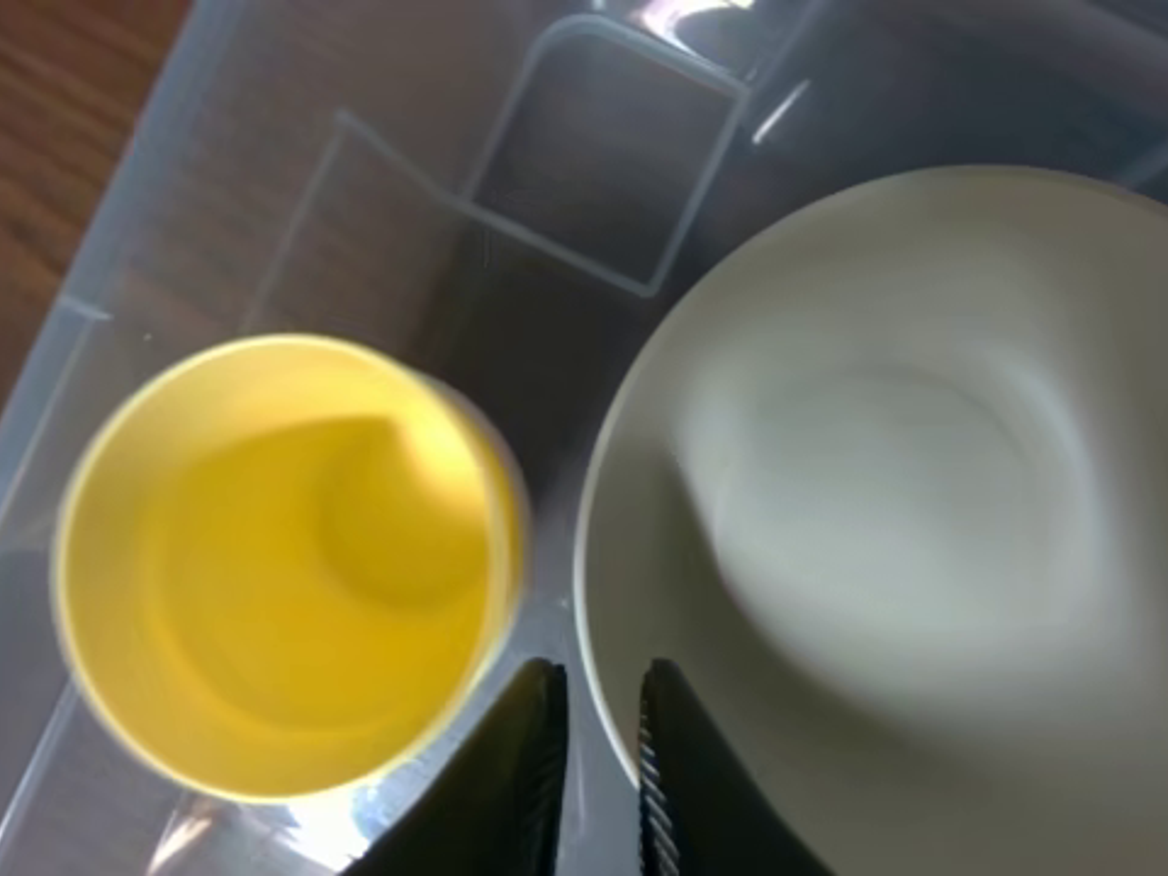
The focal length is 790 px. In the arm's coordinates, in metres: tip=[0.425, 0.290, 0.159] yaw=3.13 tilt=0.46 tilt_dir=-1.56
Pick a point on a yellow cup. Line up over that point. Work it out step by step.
Yellow cup: pixel (237, 563)
Going straight down, the gripper lands at: (597, 607)
Gap right in the picture ≈ -0.081 m
Gap up in the picture ≈ 0.007 m
Picture right, in the arm's axes = (cos(yaw), sin(yaw)) = (cos(3.13), sin(3.13)) = (-1.000, 0.012)
Picture up, in the arm's axes = (-sin(yaw), cos(yaw)) = (-0.012, -1.000)
Move = gap right × picture right + gap up × picture up = -0.081 × (-1.000, 0.012) + 0.007 × (-0.012, -1.000) = (0.081, -0.008) m
Goal = tip + move = (0.425, 0.290) + (0.081, -0.008) = (0.506, 0.282) m
Length of the move = √(0.081² + (-0.008)²) = 0.081 m
Lined up before moving (within 0.02 m)? 0.081 ≥ 0.02, so no
